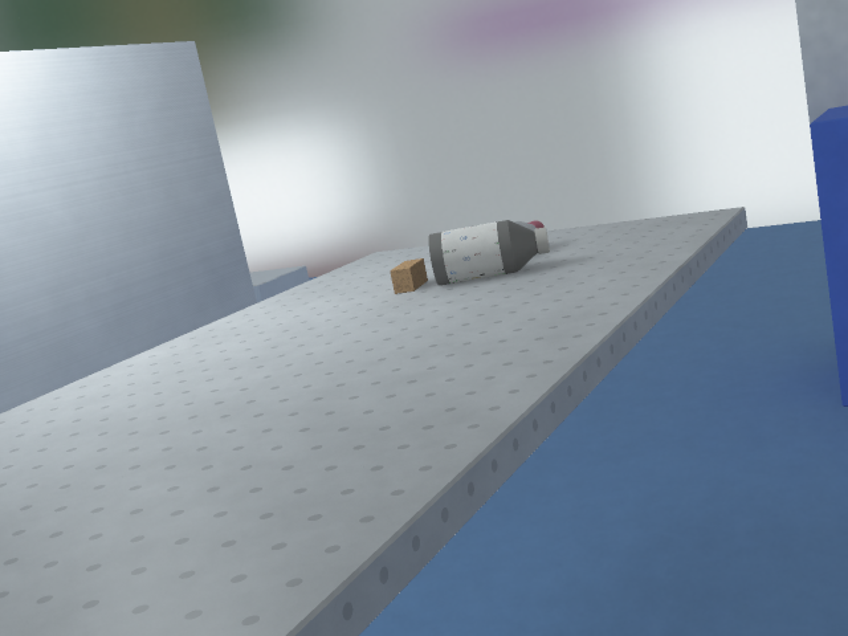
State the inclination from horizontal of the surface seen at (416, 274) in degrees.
89

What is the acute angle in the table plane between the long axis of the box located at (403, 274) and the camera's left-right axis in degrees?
73

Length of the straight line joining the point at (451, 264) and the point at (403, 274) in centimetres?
6.4

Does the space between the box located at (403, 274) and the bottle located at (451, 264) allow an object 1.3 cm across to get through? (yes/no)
Yes

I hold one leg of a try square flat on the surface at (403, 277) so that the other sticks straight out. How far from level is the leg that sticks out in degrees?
1

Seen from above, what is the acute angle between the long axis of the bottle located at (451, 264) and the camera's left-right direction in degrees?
7

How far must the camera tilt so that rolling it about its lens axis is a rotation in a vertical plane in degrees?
12

